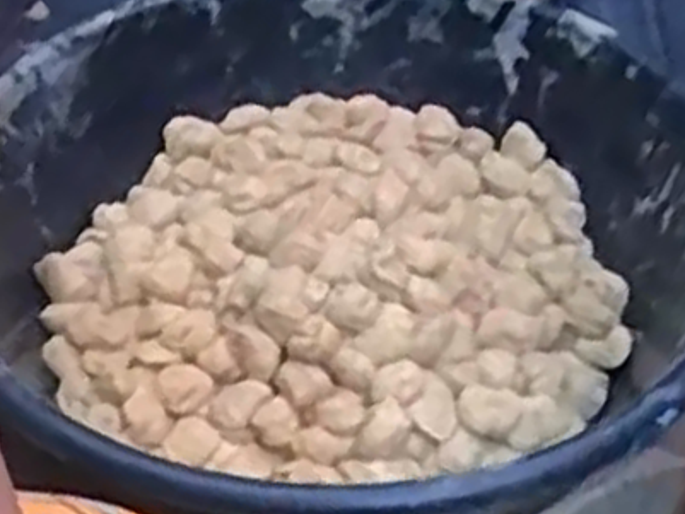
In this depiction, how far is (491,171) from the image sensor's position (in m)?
1.064

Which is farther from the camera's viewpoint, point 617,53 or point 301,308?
point 617,53

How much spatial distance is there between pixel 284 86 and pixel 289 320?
346mm

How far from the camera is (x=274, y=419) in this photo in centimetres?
86.0

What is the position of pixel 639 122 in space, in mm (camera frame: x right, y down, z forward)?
(236, -108, 997)

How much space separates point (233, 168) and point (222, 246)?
11.6cm

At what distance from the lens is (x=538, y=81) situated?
1.070 meters

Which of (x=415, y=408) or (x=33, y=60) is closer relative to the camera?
(x=415, y=408)

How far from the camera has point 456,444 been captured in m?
0.851

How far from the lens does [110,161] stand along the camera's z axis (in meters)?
1.057

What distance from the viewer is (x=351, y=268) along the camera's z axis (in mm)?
904

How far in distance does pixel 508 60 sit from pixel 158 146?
317 mm

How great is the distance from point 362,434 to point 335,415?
0.88 inches

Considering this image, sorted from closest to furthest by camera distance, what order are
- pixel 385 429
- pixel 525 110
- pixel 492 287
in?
pixel 385 429 < pixel 492 287 < pixel 525 110

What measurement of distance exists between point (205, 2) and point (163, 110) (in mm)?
113

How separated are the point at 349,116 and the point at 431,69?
105 millimetres

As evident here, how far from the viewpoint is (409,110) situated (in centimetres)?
112.1

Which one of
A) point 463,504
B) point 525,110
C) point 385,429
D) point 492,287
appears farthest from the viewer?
point 525,110

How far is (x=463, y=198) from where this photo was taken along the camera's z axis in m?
1.015

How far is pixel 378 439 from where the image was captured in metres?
0.848

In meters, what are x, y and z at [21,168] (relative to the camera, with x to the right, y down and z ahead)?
(-0.252, -0.070, 0.954)

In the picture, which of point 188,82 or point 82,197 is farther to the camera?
point 188,82

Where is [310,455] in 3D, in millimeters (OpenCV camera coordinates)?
(-22, 134, 844)
